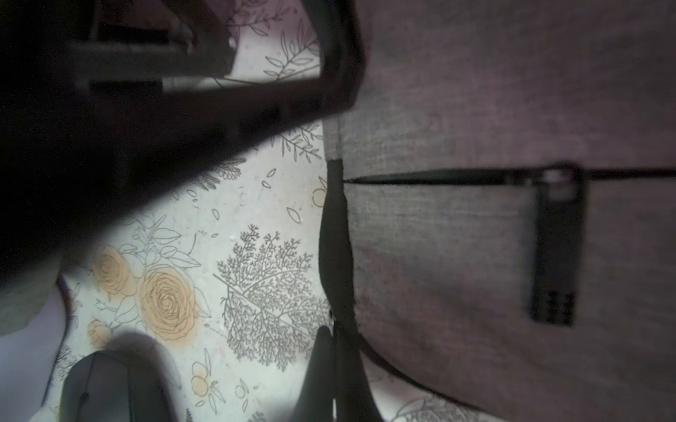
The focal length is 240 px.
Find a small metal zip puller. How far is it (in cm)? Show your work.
Pixel: (559, 180)
Edges: (557, 324), (559, 164)
Size in the image = sqrt((559 - 557)^2 + (324 - 164)^2) = 160 px
Real size: about 4.8 cm
Distance from the camera = focal length * real size / size in the image = 240 * 4.8 / 160 = 7.2 cm
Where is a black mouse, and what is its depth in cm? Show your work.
Pixel: (113, 390)
Edges: (63, 386), (161, 386)
Size in the image = 161 - 63 = 98 px
Real size: about 5.0 cm
Distance from the camera = focal length * real size / size in the image = 240 * 5.0 / 98 = 12.2 cm
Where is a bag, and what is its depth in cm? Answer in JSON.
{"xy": [550, 81], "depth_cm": 6.5}
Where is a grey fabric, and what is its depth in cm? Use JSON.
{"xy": [508, 82], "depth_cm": 6.7}
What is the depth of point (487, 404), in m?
0.089
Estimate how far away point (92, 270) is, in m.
0.136
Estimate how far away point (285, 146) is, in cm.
10.2
